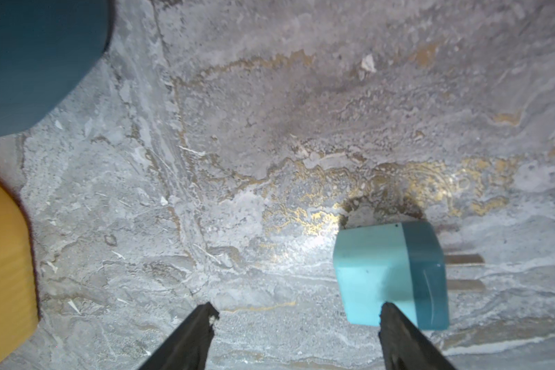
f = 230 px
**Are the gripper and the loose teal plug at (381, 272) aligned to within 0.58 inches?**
nope

